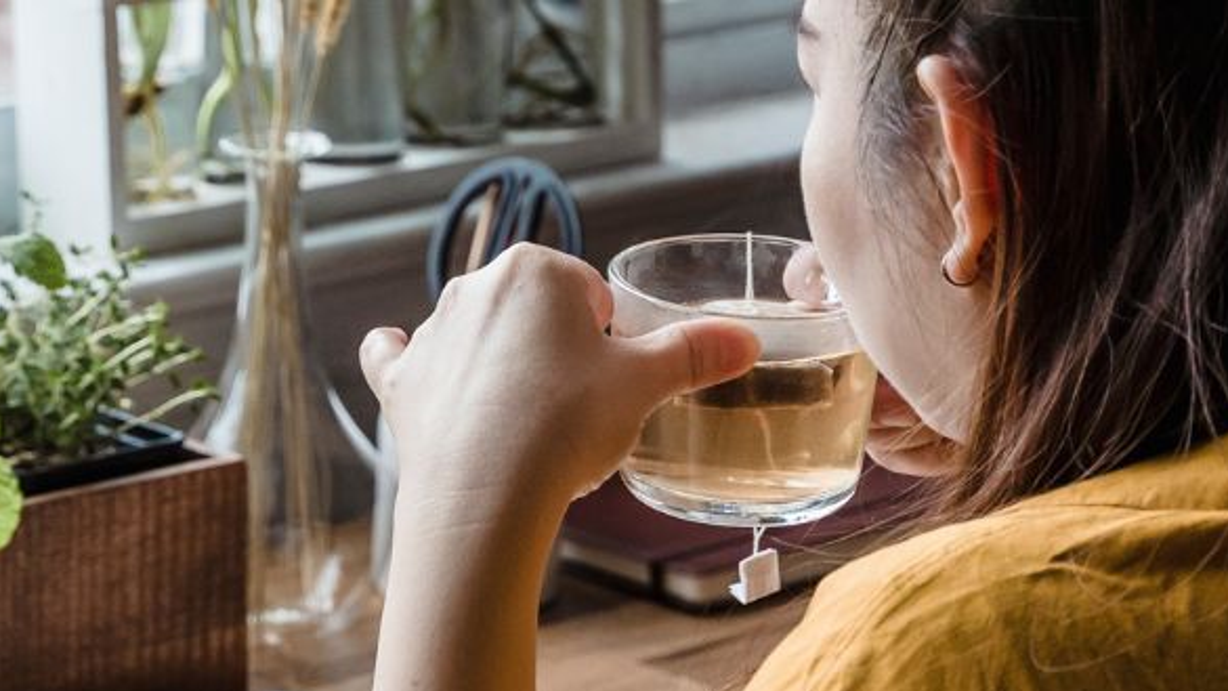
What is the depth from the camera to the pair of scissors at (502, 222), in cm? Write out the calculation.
Edge pixels: (424, 252), (579, 210)
Physical span across the line of sight ≈ 7.6 cm
Span in pixels = sqrt((579 - 424)^2 + (252 - 210)^2) = 161 px
Focal length ≈ 3330 px
Distance from the camera = focal length * physical span / span in pixels = 3330 * 7.6 / 161 = 157.2 cm
